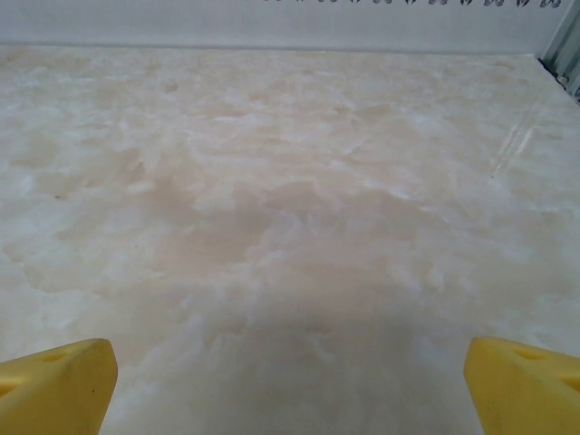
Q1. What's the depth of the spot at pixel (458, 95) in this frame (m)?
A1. Around 0.335 metres.

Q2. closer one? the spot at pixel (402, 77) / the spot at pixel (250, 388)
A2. Should be the spot at pixel (250, 388).

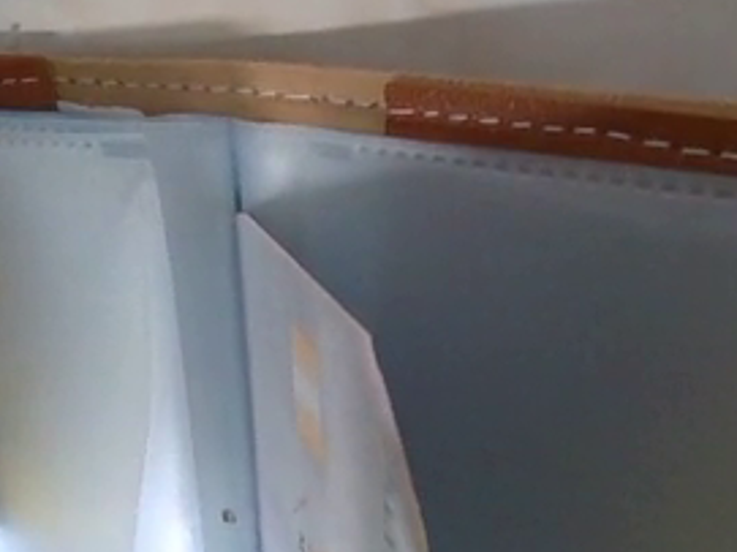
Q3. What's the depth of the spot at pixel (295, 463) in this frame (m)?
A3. Around 0.112 metres.

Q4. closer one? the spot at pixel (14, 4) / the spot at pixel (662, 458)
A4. Should be the spot at pixel (662, 458).

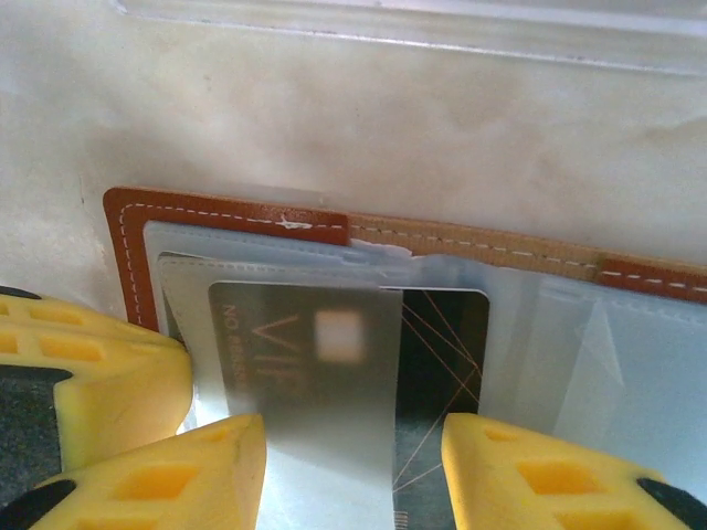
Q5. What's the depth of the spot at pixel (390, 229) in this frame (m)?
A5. Around 0.084 metres.

